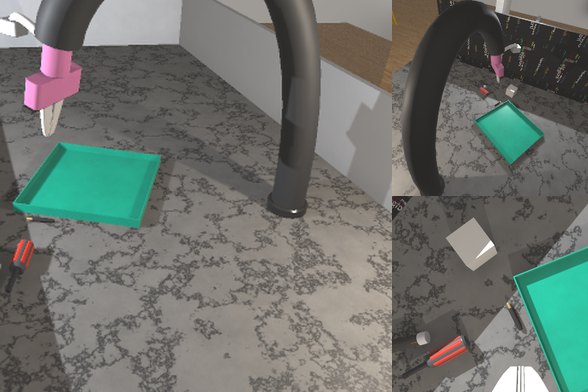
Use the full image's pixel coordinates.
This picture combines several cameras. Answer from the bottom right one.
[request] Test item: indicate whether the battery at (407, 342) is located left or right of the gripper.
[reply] left
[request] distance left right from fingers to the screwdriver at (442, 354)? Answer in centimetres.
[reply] left: 12.7 centimetres
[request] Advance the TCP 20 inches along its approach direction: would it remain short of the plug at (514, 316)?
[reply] no
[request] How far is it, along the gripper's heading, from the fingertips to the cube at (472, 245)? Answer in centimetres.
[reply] 16.6 centimetres
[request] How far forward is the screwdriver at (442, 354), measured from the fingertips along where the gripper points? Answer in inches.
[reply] 6.1 inches
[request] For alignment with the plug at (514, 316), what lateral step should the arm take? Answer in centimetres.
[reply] left: 1.1 centimetres
